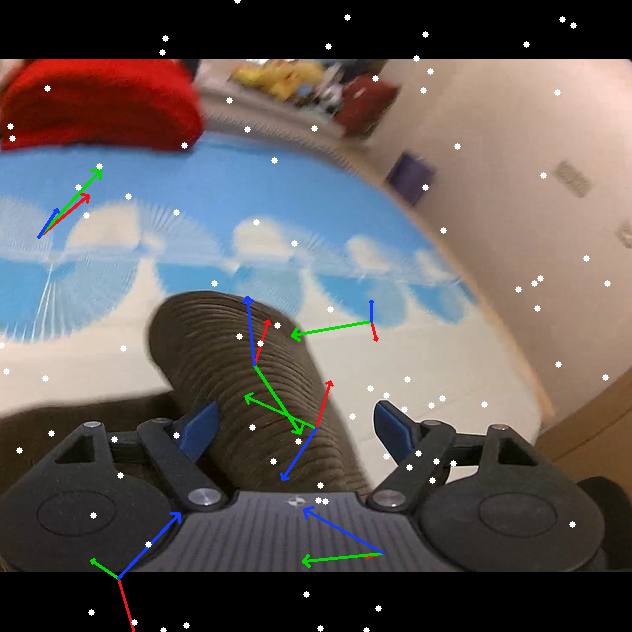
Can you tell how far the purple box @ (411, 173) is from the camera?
140.6 cm
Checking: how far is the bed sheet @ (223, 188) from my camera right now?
71.2 cm
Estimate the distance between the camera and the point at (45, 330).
27.5 cm
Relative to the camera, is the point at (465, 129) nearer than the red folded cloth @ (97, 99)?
no
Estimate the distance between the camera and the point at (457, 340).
77.0 cm
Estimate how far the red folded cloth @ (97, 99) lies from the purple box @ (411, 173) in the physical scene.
138.3 cm
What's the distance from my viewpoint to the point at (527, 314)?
115.1 cm
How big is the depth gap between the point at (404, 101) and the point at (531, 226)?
22.8 cm
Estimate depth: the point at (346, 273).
69.9 cm
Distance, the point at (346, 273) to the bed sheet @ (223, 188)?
37.4 cm
